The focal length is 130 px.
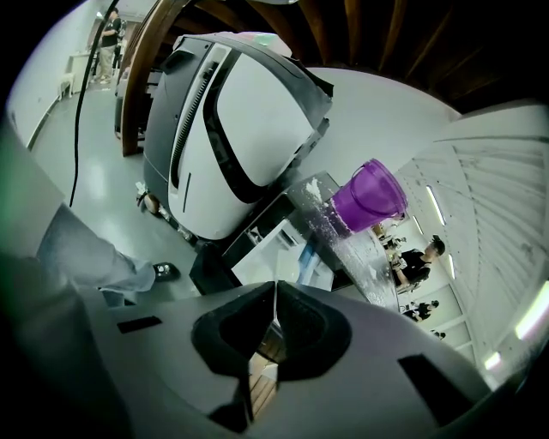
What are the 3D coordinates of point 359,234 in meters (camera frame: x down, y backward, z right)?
(0.051, -0.384, 0.274)

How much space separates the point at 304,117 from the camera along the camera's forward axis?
1.044 feet

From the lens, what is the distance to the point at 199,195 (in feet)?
1.545

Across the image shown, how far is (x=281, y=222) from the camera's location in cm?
24.0

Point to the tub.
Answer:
(378, 195)

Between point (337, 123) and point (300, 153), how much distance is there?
2.068 ft

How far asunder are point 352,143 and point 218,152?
142.5cm

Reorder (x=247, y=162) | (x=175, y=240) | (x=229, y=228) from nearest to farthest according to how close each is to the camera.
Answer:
(x=247, y=162) < (x=229, y=228) < (x=175, y=240)

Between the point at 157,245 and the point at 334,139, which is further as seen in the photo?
the point at 334,139

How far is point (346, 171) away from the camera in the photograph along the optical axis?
1.342 meters

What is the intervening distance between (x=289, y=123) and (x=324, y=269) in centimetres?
40.3

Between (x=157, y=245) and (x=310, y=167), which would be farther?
(x=310, y=167)

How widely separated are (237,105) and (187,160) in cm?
26.4

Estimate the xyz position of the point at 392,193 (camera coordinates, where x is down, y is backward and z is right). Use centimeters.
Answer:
(-5.9, -23.4, 26.3)

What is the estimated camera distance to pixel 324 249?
8.68 inches

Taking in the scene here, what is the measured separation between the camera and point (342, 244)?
0.243m

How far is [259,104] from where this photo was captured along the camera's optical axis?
0.273m

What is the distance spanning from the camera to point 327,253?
22.1 cm

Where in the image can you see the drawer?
(277, 251)
